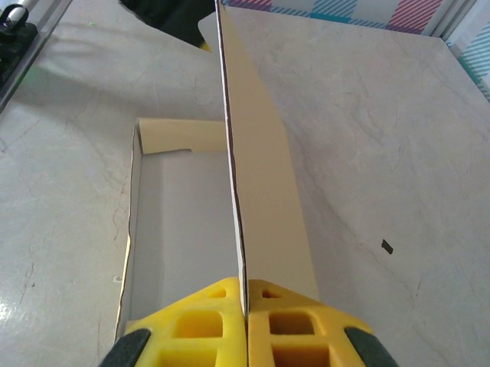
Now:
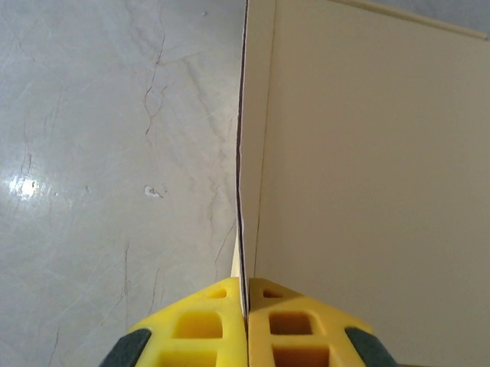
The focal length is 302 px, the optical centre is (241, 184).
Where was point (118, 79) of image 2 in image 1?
[95, 205]
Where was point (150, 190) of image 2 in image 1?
[116, 278]
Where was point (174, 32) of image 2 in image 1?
[133, 171]
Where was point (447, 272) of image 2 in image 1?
hidden
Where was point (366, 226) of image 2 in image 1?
hidden
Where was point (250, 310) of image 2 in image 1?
on the gripper
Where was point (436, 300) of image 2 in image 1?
hidden
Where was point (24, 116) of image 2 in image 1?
[30, 237]
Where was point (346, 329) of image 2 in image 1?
on the gripper
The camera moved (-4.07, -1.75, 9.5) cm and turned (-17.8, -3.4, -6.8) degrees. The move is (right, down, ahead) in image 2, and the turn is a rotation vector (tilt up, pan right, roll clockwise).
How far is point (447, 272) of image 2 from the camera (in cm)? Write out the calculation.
Match in image 1: hidden, so can't triangulate
Depth ≈ 16.5 cm
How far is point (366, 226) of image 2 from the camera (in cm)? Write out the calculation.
Match in image 1: hidden, so can't triangulate
Depth ≈ 15.9 cm
